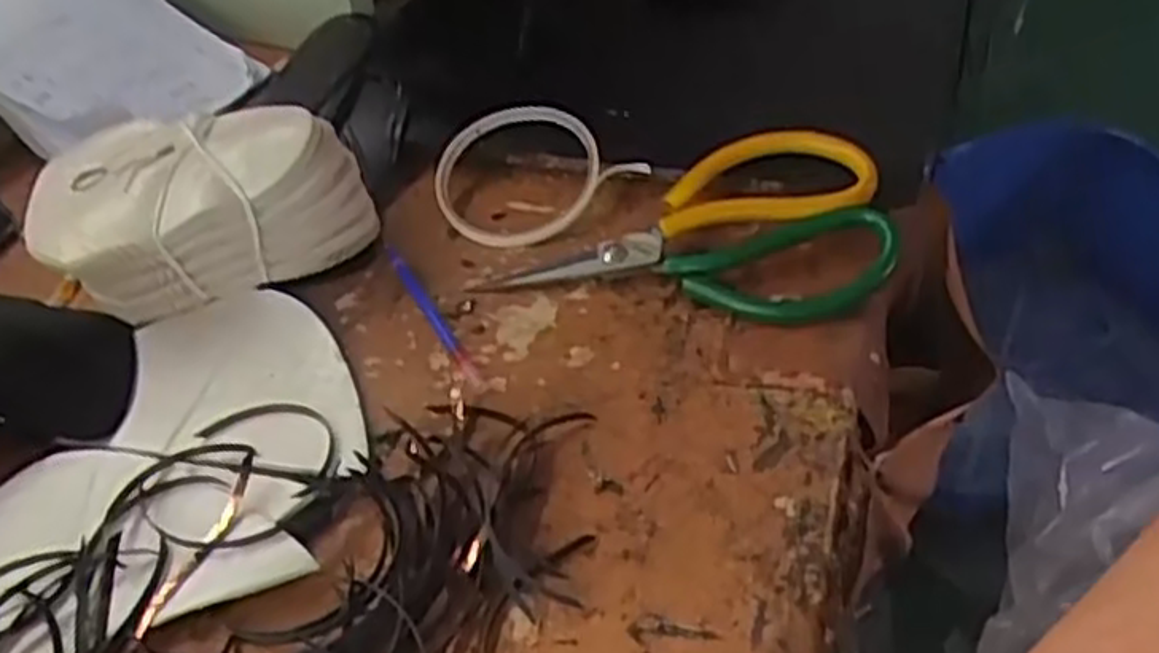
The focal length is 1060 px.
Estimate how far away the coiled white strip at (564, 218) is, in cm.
54.1
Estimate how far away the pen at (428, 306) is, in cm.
48.9
